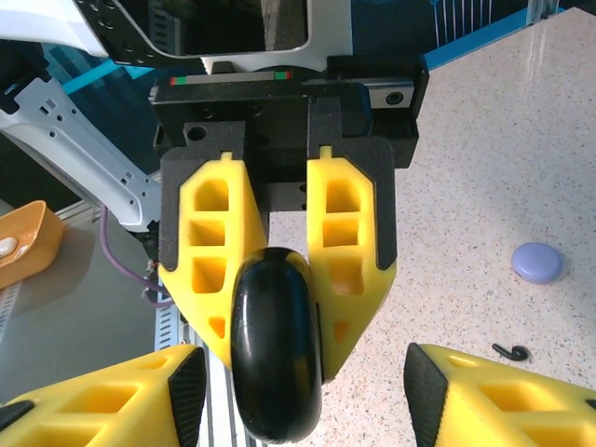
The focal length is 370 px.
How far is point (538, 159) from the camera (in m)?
0.506
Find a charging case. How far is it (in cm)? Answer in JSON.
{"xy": [277, 373], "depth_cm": 8.0}
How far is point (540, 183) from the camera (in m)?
0.482
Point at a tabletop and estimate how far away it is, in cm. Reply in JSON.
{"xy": [484, 168], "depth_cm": 52.9}
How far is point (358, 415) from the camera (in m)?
0.392
